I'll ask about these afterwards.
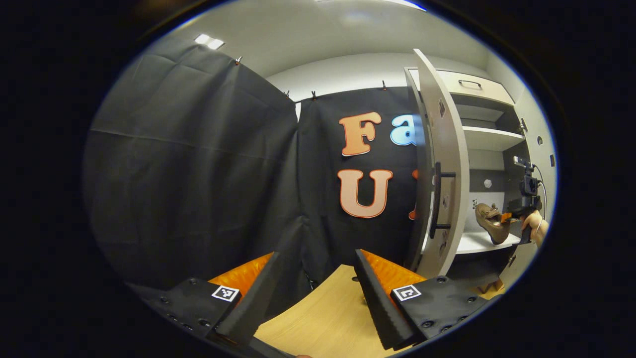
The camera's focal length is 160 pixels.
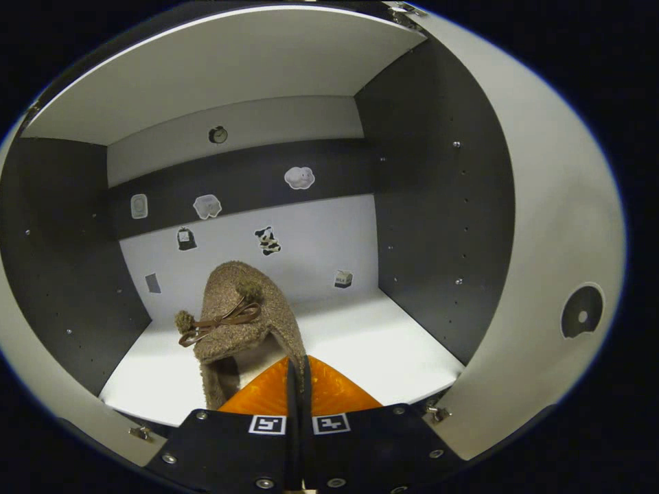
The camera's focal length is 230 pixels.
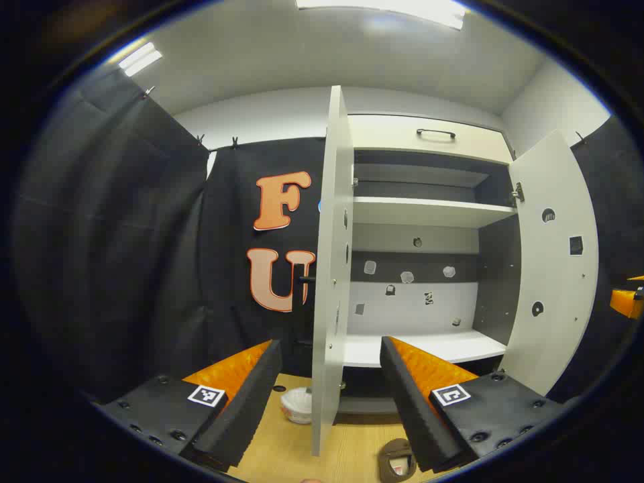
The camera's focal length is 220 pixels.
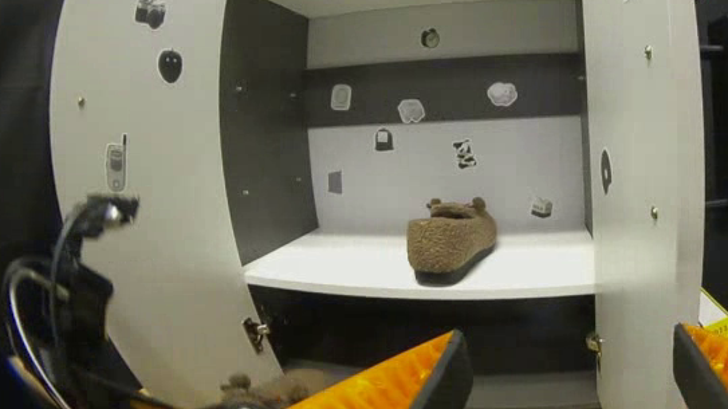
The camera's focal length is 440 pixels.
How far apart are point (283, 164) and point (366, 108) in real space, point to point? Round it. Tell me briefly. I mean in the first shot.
About 70 cm apart.
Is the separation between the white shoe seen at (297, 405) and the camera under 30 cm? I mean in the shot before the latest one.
No.
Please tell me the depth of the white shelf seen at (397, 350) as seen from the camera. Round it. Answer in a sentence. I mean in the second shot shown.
It's 27 cm away.
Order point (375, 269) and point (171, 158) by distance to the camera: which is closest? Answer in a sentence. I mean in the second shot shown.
That would be point (171, 158).
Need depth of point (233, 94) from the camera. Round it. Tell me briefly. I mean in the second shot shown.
Roughly 26 cm.
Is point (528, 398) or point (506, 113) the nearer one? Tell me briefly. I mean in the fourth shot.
Point (528, 398), I think.
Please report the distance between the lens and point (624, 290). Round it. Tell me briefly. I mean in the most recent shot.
29 cm or so.
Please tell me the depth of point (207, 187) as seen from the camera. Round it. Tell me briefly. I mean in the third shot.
About 105 cm.
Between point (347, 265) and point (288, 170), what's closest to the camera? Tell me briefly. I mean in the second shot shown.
Should be point (288, 170).
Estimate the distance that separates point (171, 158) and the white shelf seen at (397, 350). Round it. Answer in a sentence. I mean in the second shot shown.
I get 51 cm.
